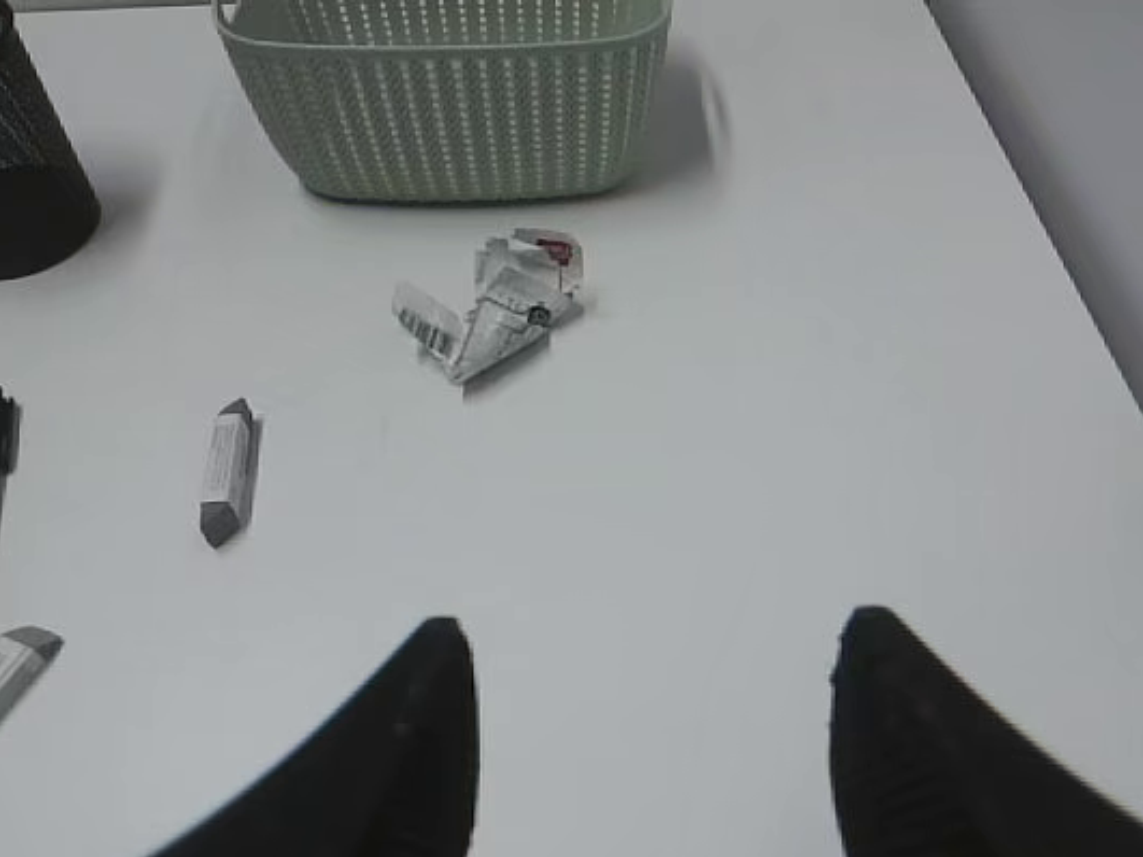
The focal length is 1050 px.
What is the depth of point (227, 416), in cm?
40.6
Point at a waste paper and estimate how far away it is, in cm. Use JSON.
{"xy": [491, 304], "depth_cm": 44.7}
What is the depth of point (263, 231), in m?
0.50
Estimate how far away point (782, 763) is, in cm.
34.0
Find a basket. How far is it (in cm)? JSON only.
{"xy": [440, 97], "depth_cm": 45.8}
